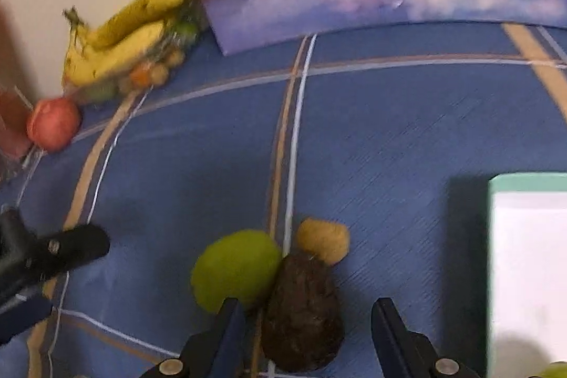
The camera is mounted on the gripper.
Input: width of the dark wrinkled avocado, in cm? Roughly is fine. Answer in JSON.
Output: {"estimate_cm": 4}
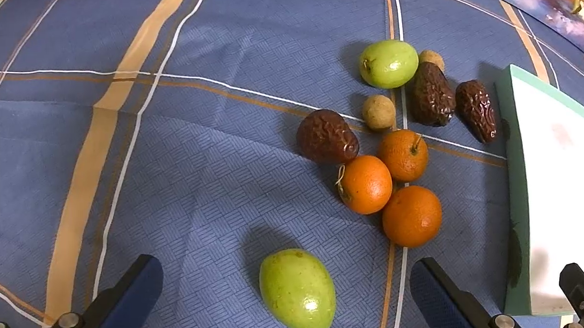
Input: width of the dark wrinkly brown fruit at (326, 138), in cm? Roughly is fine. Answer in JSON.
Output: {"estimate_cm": 3}
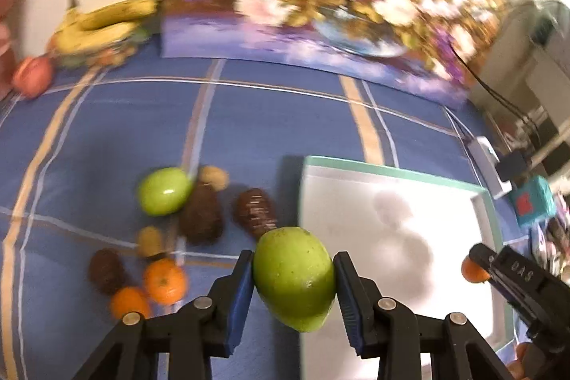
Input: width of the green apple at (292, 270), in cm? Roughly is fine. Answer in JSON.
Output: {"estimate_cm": 4}
